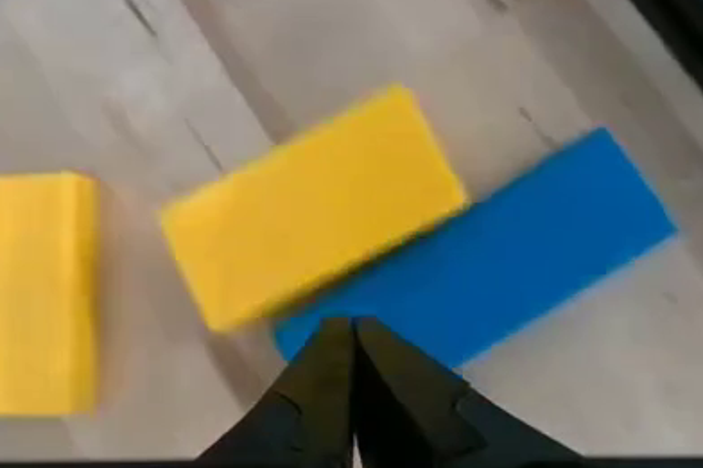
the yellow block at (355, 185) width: 3.0 cm.
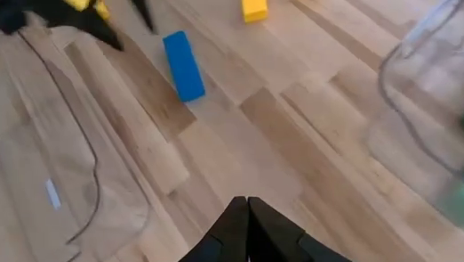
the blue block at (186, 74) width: 3.2 cm.
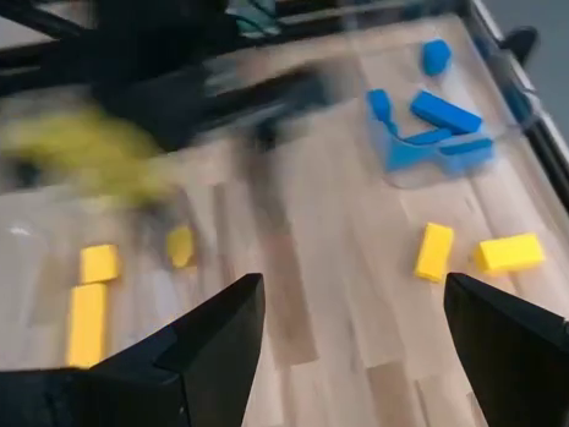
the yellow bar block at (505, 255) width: 3.4 cm.
